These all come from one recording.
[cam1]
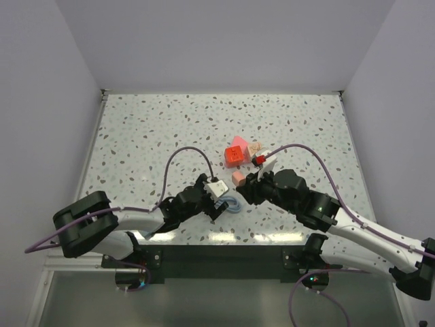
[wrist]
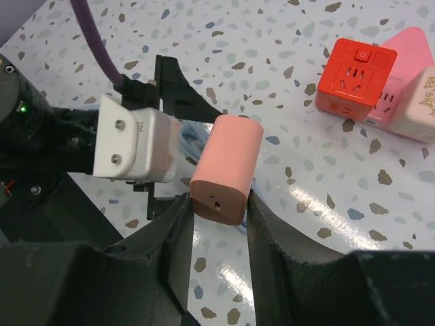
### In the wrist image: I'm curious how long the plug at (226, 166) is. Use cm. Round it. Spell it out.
six centimetres

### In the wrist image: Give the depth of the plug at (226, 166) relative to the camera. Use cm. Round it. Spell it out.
twelve centimetres

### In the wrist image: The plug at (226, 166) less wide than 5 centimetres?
yes

